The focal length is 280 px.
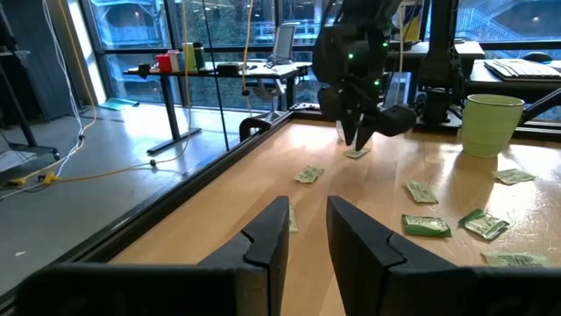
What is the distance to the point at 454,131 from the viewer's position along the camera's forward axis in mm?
659

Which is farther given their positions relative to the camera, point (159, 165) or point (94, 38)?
point (94, 38)

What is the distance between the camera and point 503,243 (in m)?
0.329

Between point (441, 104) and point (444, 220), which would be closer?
point (444, 220)

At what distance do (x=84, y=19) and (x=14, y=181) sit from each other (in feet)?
8.877

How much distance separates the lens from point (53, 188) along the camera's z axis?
2.376 metres

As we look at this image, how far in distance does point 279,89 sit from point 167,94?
1.345 meters

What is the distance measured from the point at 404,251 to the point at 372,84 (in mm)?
427

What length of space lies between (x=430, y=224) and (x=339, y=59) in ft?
0.814

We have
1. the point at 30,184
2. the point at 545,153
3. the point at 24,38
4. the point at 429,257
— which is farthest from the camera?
the point at 24,38

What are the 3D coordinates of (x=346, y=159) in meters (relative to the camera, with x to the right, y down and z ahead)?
(0.125, -0.002, 0.555)

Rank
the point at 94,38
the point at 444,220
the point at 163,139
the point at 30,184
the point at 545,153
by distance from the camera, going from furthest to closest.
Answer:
1. the point at 94,38
2. the point at 163,139
3. the point at 30,184
4. the point at 545,153
5. the point at 444,220

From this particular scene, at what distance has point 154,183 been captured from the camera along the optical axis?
2387 mm

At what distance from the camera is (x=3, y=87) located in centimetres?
322.6

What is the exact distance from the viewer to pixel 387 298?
0.066 m

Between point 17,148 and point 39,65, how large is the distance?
154.7 centimetres

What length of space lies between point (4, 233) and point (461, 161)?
258.6cm

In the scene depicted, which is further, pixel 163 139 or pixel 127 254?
pixel 163 139

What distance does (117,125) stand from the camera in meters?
3.863

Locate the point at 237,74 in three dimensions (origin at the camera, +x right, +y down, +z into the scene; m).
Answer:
(-0.304, -0.571, 1.877)

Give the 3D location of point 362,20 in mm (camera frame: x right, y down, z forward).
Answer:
(115, -203, 409)

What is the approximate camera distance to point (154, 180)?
7.988ft

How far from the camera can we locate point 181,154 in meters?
2.903
